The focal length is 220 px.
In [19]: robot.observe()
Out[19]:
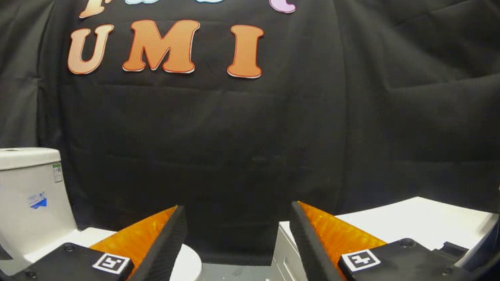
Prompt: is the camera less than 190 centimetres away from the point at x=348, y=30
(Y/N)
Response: Y

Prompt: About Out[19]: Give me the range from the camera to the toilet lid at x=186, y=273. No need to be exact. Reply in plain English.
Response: About 47 centimetres from the camera.

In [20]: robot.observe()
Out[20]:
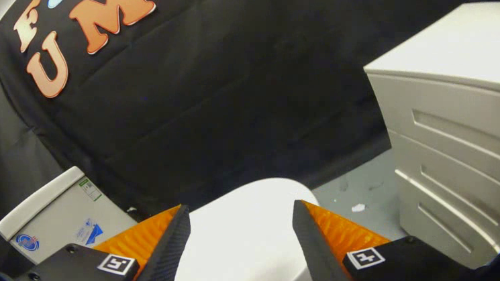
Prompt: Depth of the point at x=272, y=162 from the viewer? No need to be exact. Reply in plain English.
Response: It's roughly 104 centimetres from the lens.

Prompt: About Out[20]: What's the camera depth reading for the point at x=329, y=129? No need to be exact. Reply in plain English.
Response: 99 centimetres, roughly.

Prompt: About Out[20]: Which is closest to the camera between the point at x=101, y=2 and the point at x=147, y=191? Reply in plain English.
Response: Going with the point at x=101, y=2.

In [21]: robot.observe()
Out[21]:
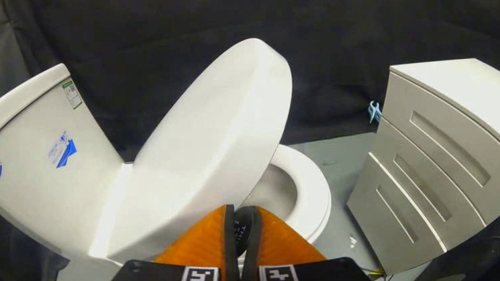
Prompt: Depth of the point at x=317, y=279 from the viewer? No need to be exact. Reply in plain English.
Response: 6 centimetres, roughly.

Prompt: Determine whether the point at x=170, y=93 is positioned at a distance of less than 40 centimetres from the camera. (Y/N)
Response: N

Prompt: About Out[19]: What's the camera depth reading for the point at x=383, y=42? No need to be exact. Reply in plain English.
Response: 90 centimetres or so.

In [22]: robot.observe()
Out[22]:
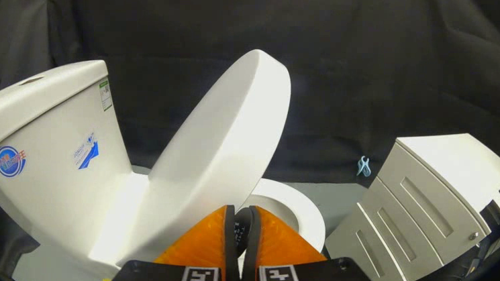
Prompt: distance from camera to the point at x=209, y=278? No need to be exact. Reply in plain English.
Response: The depth is 7 centimetres.

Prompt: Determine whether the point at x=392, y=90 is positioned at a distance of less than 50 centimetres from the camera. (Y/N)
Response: N

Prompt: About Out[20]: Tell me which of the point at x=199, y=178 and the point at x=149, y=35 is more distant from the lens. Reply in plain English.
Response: That would be the point at x=199, y=178.

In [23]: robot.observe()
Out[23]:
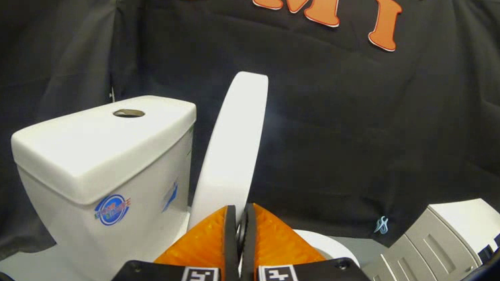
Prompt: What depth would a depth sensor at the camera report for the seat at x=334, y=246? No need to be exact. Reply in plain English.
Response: Roughly 51 centimetres from the viewpoint.

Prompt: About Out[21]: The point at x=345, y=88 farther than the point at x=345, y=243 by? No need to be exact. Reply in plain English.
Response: The point at x=345, y=88 sits 43 centimetres further back.

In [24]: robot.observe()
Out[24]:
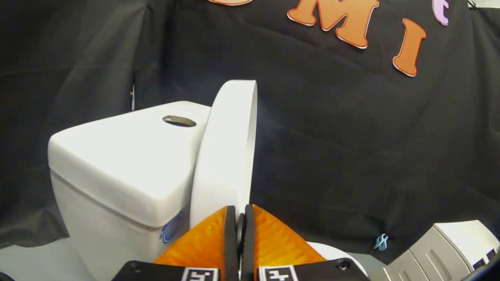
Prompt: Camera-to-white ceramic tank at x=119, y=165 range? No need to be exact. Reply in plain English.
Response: About 16 centimetres from the camera.

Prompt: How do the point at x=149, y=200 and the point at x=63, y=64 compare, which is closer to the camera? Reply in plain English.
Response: The point at x=149, y=200 is nearer the lens.

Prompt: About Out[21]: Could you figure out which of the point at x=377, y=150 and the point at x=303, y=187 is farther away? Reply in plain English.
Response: The point at x=377, y=150 is farther.

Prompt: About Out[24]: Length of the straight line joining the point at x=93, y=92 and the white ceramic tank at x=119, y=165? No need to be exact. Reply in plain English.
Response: Approximately 76 centimetres.

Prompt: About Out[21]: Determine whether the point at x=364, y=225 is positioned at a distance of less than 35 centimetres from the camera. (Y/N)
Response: N

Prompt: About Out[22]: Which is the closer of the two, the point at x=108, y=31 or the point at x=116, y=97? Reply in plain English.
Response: I'd say the point at x=108, y=31.

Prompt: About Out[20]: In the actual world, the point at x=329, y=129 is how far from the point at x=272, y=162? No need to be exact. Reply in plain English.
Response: It's about 32 centimetres.

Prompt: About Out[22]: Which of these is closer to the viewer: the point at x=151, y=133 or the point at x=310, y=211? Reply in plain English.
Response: The point at x=310, y=211, by the look of it.

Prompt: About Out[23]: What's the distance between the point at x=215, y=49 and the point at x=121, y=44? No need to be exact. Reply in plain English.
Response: Best guess: 49 centimetres.

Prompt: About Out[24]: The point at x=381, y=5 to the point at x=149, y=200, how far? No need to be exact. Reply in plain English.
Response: Best guess: 121 centimetres.

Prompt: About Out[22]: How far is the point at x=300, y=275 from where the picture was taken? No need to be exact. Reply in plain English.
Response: Depth: 7 centimetres.

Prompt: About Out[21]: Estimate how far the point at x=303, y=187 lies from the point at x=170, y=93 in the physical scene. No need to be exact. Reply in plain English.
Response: 77 centimetres or so.

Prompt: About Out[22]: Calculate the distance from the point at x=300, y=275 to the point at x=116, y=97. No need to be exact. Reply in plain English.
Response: ~111 centimetres

